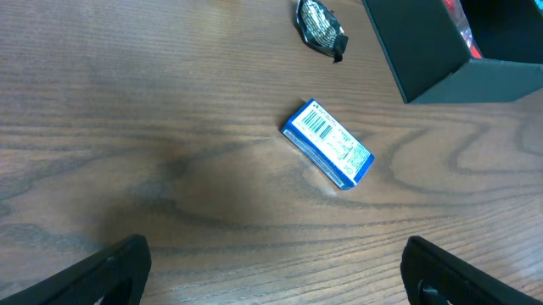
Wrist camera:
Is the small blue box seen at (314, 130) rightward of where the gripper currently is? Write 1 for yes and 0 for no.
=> 1
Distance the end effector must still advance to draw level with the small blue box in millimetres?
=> 141 millimetres
